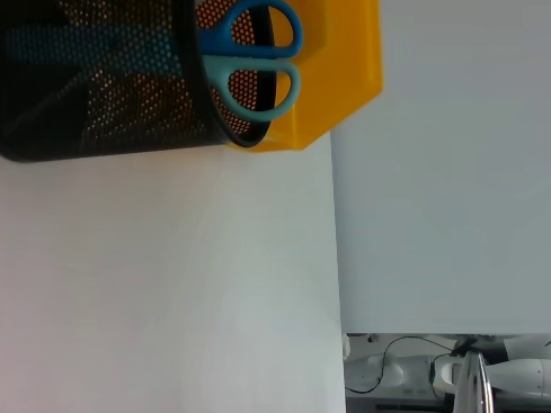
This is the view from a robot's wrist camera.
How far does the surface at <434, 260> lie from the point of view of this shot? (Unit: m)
0.774 m

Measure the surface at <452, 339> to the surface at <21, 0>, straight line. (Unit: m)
1.833 m

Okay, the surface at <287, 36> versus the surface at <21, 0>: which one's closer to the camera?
The surface at <21, 0>

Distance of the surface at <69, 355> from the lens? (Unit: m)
0.321 m

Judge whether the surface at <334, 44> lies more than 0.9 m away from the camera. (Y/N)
N

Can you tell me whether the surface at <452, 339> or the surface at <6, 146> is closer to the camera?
The surface at <6, 146>

